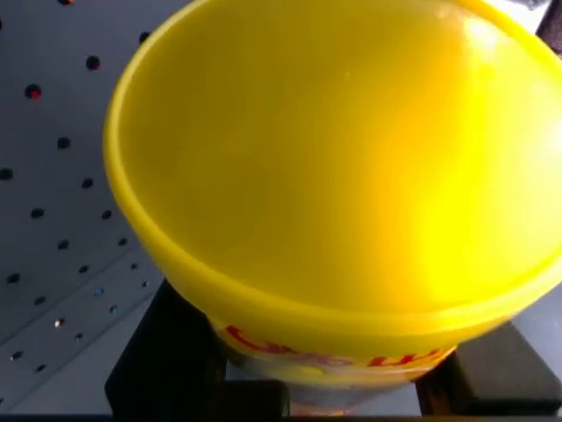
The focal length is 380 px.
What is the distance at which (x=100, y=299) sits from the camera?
0.806 feet

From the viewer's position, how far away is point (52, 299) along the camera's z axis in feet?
0.710

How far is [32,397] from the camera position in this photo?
235 millimetres

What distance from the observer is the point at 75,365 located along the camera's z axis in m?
0.247

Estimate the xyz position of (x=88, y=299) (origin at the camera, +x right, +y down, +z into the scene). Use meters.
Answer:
(-0.120, 0.056, 0.238)

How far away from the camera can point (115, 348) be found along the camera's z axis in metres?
0.252

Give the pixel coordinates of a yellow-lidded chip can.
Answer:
[364, 152]

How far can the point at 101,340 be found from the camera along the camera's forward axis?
258 millimetres

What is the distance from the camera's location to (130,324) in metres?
0.264

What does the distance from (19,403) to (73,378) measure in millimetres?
33

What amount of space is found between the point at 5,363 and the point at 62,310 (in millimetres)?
40

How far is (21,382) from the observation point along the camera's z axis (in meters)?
0.229

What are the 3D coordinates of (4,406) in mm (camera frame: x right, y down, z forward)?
(-167, 118, 228)
